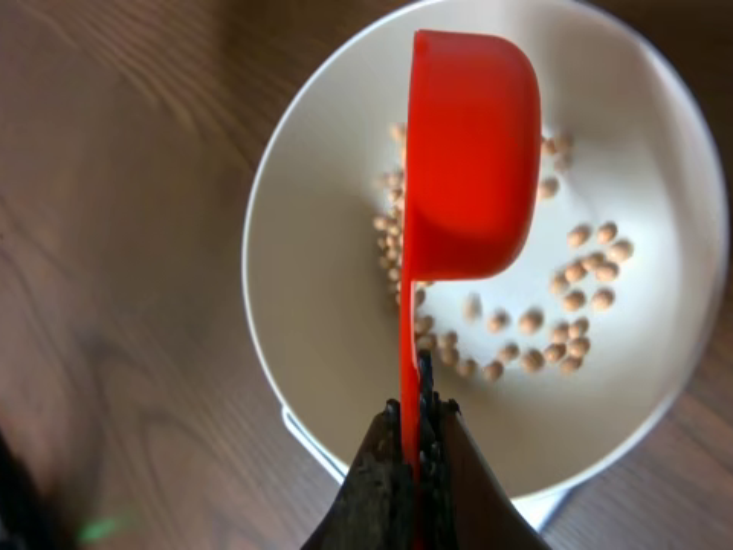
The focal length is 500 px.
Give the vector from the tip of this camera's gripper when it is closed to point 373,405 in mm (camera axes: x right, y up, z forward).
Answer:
(-4, -18, 106)

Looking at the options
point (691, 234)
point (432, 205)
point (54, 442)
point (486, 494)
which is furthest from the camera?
point (54, 442)

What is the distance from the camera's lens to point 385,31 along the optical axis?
176 millimetres

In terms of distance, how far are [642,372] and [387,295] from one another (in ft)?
0.40

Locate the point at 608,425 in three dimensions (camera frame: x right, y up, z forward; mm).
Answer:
(70, -43, 138)

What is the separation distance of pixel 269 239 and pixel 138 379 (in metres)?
0.27

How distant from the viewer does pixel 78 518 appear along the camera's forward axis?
44.9cm

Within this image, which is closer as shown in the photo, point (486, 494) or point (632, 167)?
point (486, 494)

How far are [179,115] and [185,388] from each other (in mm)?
216

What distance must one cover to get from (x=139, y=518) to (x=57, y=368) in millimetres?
174

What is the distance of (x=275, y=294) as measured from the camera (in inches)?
8.26

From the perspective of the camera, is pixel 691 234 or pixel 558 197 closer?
pixel 691 234

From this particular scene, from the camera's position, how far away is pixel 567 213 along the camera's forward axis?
0.20m

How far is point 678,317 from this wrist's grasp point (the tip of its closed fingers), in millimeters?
93

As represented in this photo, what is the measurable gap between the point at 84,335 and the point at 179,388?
0.14 metres

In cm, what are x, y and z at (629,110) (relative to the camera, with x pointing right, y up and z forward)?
(8.3, 5.1, 14.8)

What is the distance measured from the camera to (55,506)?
0.47 metres

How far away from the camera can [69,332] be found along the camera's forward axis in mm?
478

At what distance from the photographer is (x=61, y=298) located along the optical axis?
49.1 cm

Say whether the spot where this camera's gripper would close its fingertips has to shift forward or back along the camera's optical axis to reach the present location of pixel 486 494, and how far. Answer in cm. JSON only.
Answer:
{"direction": "back", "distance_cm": 3.2}

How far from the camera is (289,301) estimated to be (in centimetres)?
21.2

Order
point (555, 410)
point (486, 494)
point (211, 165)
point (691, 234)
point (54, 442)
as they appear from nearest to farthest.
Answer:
point (486, 494) → point (691, 234) → point (555, 410) → point (211, 165) → point (54, 442)

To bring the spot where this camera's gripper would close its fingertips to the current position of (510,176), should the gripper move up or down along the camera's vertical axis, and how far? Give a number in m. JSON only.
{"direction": "up", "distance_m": 0.054}

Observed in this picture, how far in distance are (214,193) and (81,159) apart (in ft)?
0.65

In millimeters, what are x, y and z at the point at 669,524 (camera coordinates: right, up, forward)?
(129, -107, 201)

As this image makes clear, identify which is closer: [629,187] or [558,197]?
[629,187]

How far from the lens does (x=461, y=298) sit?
0.727 ft
